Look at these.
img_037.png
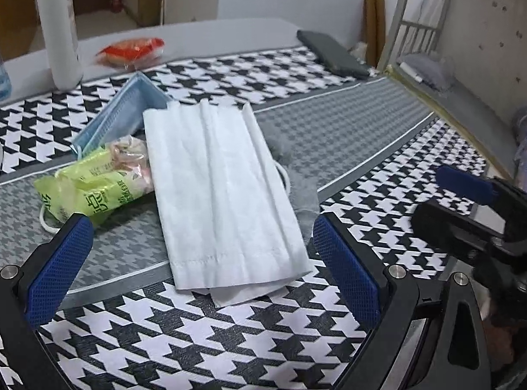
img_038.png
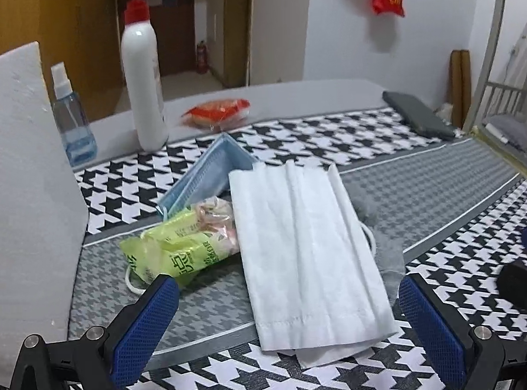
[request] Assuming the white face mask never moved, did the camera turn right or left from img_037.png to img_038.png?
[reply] left
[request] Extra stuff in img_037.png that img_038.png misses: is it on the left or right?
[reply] right
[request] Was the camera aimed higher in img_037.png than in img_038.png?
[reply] no
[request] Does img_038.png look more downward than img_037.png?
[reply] no
